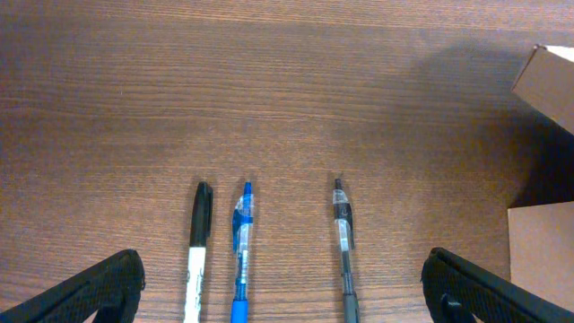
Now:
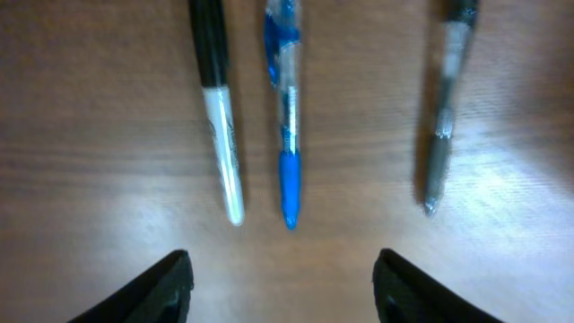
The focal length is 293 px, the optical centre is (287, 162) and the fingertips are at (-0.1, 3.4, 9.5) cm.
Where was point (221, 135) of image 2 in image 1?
[194, 280]
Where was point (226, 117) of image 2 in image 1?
[200, 269]
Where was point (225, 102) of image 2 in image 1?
[201, 258]
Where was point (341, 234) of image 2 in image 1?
out of view
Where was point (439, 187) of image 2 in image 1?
out of view
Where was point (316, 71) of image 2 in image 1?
[262, 244]
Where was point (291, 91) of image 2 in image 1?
[244, 253]
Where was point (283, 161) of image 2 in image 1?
[235, 305]
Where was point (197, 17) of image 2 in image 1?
[197, 206]
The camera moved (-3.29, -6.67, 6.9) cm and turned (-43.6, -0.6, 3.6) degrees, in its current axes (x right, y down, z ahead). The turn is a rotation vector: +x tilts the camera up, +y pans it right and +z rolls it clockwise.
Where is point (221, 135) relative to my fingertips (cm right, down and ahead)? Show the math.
In image 1: (194, 280)
Lens distortion: small
Corrected for the turn = (194, 280) rotated by (43.6, 0.6, -3.6) degrees = (198, 51)
Disparity in y = 51 - 135 = -84 px
Pixels from centre = 51 - 162 = -111 px
Depth = (focal length * move down - pixels from centre * move ahead) / disparity = (293 * (-6.67) - (-111) * 6.9) / (-84) = (-1954.31 - (-765.9)) / (-84) = -1188.41 / (-84) = 14.1 cm
Right of the camera = (x - centre x) * depth / focal length = (221 - 287) * 14.1 / 293 = -3.2 cm
Down from the camera = (y - centre y) * depth / focal length = (135 - 162) * 14.1 / 293 = -1.3 cm
Offset = (right, down, depth) - fingertips = (-3.2, -1.3, 14.1) - (-0.1, 3.4, 9.5) = (-3.1, -4.7, 4.6) cm
Between the fingers? no
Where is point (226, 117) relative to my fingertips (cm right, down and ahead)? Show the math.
In image 1: (200, 269)
Lens distortion: small
Corrected for the turn = (200, 269) rotated by (43.6, 0.6, -3.6) degrees = (202, 40)
Disparity in y = 40 - 117 = -77 px
Pixels from centre = 40 - 162 = -122 px
Depth = (focal length * move down - pixels from centre * move ahead) / disparity = (293 * (-6.67) - (-122) * 6.9) / (-77) = (-1954.31 - (-841.8)) / (-77) = -1112.51 / (-77) = 14.4 cm
Right of the camera = (x - centre x) * depth / focal length = (226 - 287) * 14.4 / 293 = -3.0 cm
Down from the camera = (y - centre y) * depth / focal length = (117 - 162) * 14.4 / 293 = -2.2 cm
Offset = (right, down, depth) - fingertips = (-3.0, -2.2, 14.4) - (-0.1, 3.4, 9.5) = (-2.9, -5.6, 4.9) cm
Between the fingers? no
